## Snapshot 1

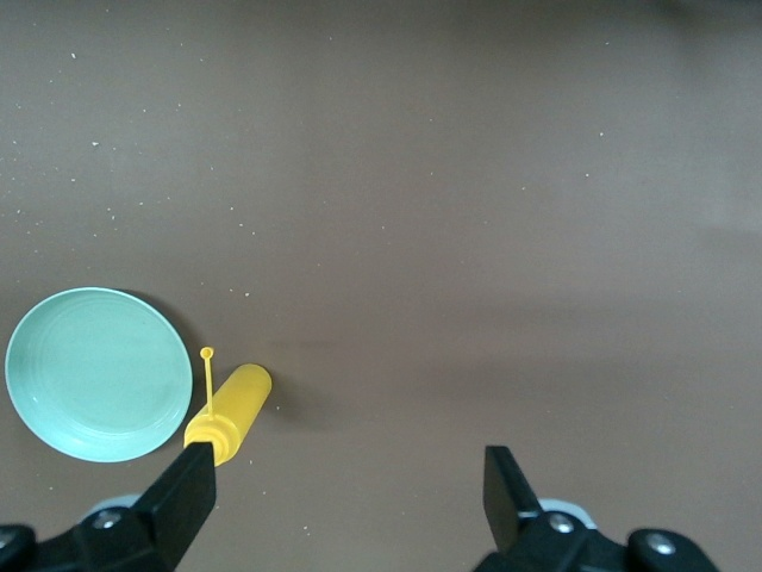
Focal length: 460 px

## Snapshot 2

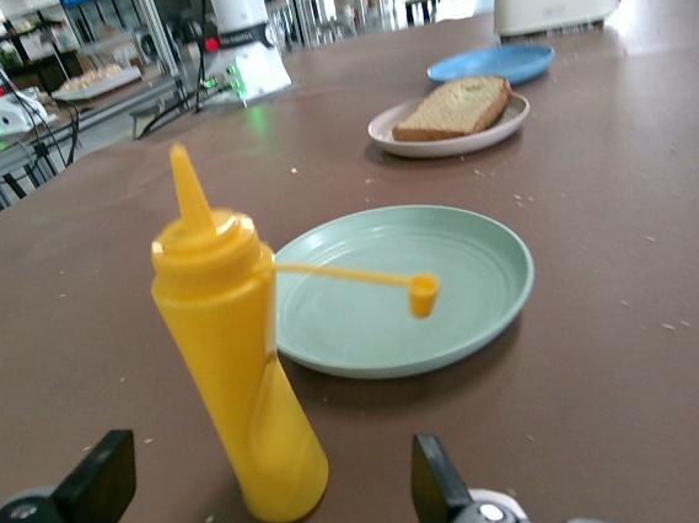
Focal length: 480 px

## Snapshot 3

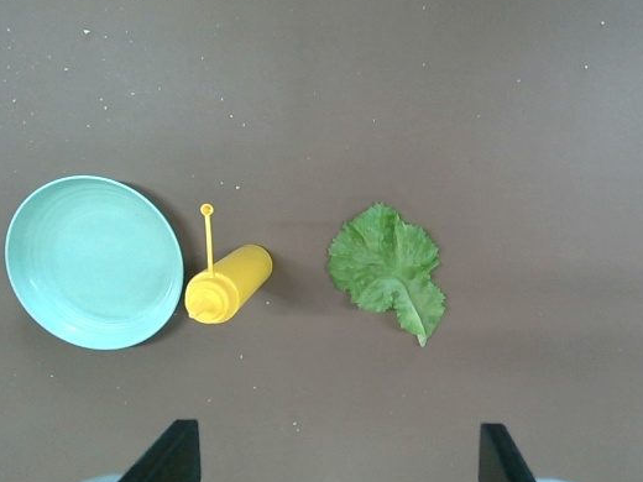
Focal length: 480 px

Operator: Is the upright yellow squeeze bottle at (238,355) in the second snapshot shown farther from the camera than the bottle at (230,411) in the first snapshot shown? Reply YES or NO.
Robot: NO
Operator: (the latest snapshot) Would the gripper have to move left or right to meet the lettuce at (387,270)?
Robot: right
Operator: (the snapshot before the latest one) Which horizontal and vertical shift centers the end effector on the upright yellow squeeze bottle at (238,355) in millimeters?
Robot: 13 to the left, then 32 up
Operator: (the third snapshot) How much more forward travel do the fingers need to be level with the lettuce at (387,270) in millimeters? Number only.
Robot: 382
